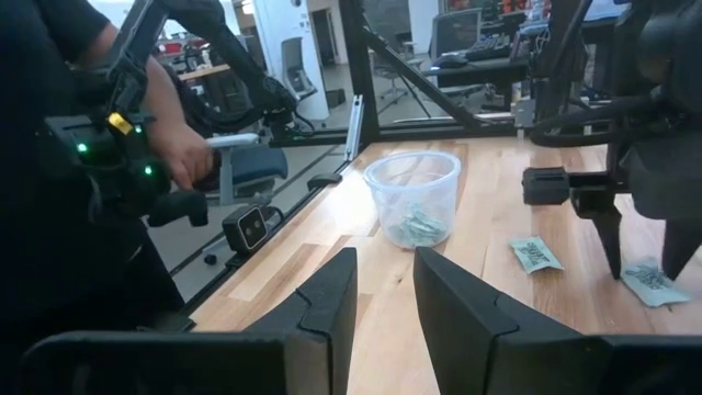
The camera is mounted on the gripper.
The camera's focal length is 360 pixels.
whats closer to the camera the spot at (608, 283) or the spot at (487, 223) spot at (608, 283)
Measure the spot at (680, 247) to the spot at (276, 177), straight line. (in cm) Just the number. 156.4
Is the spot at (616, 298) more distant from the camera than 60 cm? no
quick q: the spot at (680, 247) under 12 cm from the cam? no
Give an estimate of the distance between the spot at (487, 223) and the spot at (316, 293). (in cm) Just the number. 38.5
